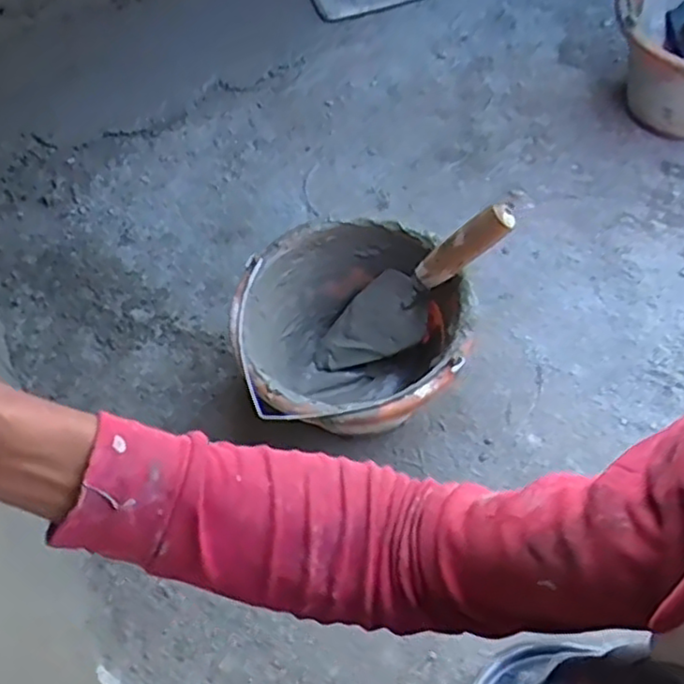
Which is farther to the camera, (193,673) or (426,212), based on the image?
(426,212)

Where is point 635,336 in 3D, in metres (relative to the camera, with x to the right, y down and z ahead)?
(0.361, -0.006, 0.872)

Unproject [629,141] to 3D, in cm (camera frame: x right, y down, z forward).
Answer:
(42.3, -29.5, 104.6)

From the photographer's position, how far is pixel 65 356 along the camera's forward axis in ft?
3.031

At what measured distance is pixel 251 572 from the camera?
14.58 inches

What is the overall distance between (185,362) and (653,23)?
75.3cm

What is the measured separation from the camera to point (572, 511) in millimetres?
309

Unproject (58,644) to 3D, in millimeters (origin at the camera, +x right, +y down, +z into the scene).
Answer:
(-241, 257, 604)

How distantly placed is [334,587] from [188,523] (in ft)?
0.284

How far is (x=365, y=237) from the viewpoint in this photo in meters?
0.803

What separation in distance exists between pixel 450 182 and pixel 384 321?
0.320 metres

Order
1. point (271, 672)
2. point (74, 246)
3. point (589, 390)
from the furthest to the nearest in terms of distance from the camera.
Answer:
point (74, 246), point (589, 390), point (271, 672)

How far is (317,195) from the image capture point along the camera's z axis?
102.0 cm

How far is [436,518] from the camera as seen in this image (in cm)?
37.1

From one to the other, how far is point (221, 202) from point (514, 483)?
0.578 metres

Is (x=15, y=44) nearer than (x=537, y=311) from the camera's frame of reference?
No

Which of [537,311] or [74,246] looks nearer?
[537,311]

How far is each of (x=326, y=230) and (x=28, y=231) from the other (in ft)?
1.655

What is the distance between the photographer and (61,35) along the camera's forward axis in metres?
1.247

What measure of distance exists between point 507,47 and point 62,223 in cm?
77.3

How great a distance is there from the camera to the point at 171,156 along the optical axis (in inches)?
43.32

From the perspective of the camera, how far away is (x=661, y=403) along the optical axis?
818mm

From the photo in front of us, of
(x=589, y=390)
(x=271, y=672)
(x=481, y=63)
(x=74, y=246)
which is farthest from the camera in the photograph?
(x=481, y=63)
